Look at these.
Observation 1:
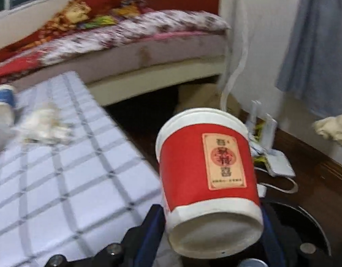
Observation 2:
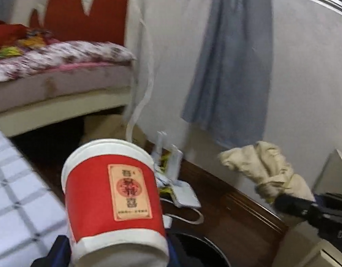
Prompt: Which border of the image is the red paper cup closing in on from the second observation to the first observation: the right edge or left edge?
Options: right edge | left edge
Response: right edge

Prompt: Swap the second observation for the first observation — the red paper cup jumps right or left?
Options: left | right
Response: right

